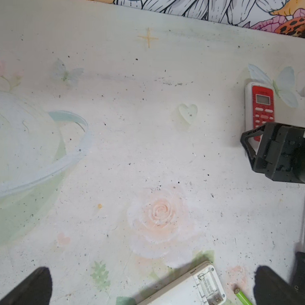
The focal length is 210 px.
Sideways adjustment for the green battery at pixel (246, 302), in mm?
Right: 136 mm.
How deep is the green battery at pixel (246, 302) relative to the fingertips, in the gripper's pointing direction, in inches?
Approx. 4.8 in.
